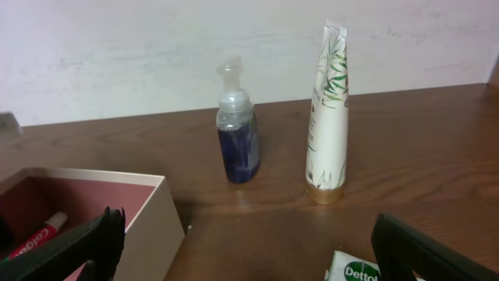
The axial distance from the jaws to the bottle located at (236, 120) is 0.235 metres.
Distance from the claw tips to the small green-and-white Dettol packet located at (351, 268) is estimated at 0.169 metres.
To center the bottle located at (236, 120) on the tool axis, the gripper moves 0.015 metres left and 0.042 metres down.
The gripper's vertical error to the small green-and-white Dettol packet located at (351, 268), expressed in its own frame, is 0.120 metres down.
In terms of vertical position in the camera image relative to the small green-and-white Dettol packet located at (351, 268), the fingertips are further up.
